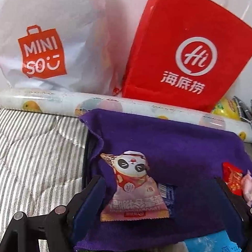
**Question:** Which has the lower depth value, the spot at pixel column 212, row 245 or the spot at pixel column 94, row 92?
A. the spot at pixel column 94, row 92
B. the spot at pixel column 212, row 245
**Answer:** B. the spot at pixel column 212, row 245

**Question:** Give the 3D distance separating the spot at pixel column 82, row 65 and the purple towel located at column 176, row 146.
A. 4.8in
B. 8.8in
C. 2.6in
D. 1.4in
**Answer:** B. 8.8in

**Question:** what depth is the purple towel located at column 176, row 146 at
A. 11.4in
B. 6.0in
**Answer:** A. 11.4in

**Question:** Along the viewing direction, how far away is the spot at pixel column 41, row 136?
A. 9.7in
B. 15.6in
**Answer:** A. 9.7in

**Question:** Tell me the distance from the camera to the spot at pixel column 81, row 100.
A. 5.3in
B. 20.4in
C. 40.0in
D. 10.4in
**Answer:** D. 10.4in

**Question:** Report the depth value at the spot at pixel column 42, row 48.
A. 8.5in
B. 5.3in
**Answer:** A. 8.5in

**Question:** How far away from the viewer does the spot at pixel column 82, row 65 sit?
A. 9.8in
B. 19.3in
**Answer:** A. 9.8in

